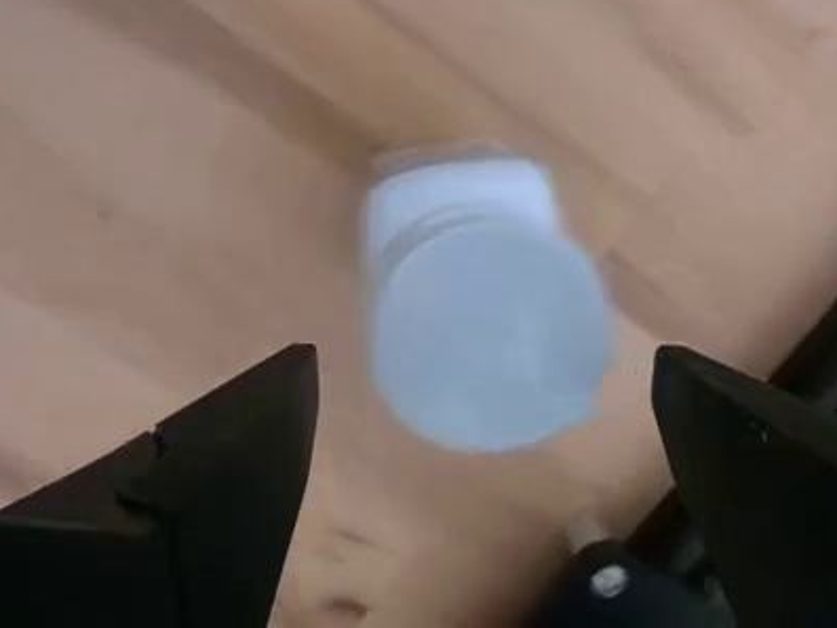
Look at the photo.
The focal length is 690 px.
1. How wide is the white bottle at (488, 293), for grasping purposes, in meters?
0.038 meters.
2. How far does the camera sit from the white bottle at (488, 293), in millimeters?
110 millimeters.
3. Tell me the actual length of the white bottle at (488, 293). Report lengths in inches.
2.1 inches.
